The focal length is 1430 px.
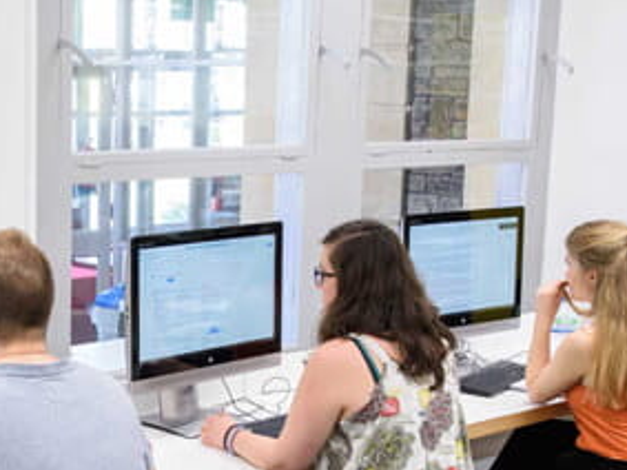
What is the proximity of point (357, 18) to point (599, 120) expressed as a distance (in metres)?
1.11

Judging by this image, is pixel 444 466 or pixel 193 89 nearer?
pixel 444 466

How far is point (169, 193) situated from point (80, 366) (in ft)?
13.7

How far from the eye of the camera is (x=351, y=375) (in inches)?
109

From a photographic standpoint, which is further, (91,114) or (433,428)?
(91,114)

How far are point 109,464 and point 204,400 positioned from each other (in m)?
1.24

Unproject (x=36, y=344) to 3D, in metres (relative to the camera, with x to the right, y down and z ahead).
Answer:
(-0.45, 0.18, 2.39)

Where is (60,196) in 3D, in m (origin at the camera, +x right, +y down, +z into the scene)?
(-0.59, -0.09, 3.46)

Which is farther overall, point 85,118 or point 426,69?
point 426,69

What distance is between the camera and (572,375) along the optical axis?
3448 millimetres

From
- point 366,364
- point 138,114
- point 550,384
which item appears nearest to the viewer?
point 366,364

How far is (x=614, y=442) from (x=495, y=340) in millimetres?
1013

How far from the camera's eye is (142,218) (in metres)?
6.44

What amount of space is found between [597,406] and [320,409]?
0.90 metres

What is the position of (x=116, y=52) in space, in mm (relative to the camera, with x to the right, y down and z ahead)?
(-660, -613, 4970)

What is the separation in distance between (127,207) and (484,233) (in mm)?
2029

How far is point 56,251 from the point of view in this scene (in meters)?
3.42

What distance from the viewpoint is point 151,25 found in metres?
4.96

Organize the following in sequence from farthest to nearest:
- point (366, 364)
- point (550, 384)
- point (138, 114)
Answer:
point (138, 114) > point (550, 384) > point (366, 364)

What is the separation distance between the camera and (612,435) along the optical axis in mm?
3366

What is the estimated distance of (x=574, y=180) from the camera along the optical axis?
472 centimetres

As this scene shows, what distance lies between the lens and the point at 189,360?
3.29 metres

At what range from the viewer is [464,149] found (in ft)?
14.6
